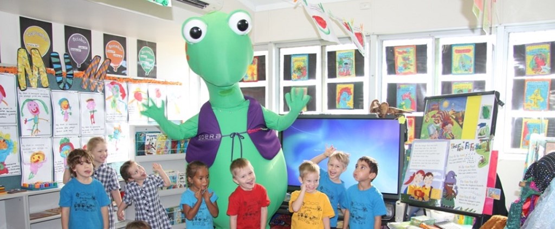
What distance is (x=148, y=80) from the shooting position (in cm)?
391

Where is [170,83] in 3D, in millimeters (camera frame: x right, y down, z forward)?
(-1089, -312, 4145)

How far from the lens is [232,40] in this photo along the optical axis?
2.27 m

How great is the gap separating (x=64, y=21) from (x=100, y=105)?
71 centimetres

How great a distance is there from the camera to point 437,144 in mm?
2648

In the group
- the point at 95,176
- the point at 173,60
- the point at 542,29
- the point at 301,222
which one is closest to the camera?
the point at 301,222

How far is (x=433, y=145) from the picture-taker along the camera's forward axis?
8.74 feet

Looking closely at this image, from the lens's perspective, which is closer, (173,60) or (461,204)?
(461,204)

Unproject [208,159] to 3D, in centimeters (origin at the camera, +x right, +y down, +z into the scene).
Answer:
(-41, 26, 239)

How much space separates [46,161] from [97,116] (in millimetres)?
542

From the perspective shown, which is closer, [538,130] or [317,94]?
[538,130]

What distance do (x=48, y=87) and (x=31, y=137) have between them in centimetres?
39

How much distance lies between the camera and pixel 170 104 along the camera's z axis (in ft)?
13.7

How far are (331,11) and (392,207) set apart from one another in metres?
2.07

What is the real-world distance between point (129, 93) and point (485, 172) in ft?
9.64

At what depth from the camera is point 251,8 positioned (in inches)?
173

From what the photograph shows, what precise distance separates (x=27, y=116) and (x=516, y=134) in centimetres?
392

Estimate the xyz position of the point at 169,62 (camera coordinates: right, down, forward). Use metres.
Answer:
(-1.10, -0.54, 4.18)

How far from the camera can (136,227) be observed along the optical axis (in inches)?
74.8

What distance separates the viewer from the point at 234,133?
241cm

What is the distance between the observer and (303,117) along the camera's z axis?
3.32 meters

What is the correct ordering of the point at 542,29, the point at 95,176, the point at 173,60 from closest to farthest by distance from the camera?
the point at 95,176 < the point at 542,29 < the point at 173,60

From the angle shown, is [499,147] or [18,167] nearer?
[18,167]
